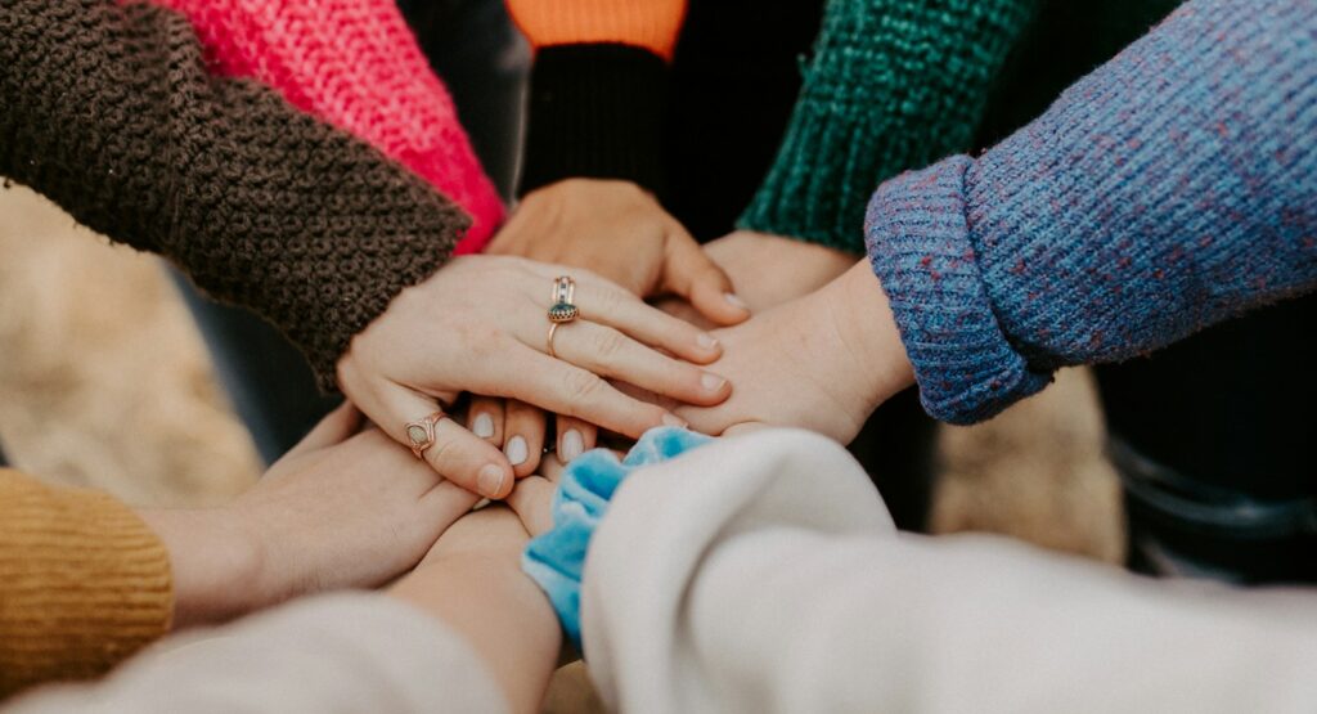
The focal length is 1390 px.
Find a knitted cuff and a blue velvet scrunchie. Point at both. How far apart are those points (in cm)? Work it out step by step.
Knitted cuff: at (944, 295), depth ≈ 56.4 cm
Blue velvet scrunchie: at (585, 516), depth ≈ 53.8 cm
Gap across the image ≈ 16.8 cm
Depth gap = 56.4 - 53.8 = 2.6 cm
Total distance = √(gap across the image² + depth gap²) = √(16.8² + 2.6²) = 17.0 cm
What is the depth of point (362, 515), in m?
0.62
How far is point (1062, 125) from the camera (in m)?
0.55
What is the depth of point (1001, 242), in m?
0.55
